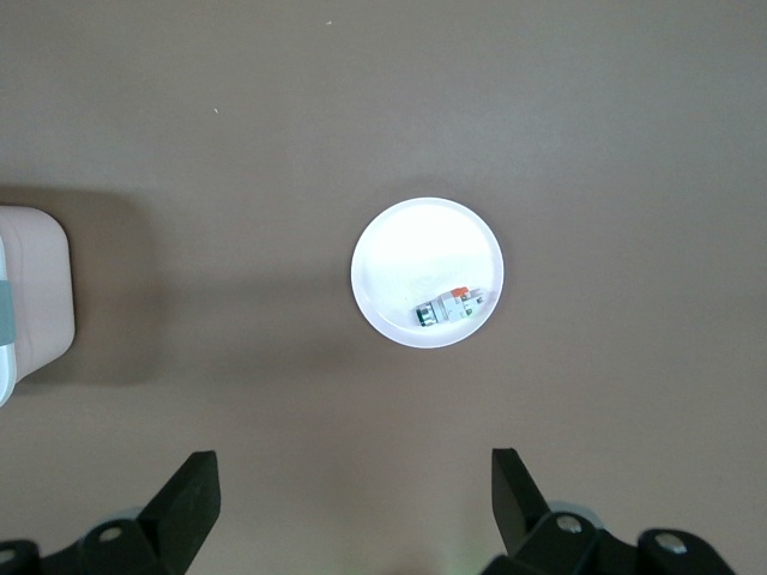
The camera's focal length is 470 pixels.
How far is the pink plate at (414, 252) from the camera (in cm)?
57.4
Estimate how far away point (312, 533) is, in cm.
64.9
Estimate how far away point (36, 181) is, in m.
0.574
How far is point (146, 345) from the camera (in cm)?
60.8
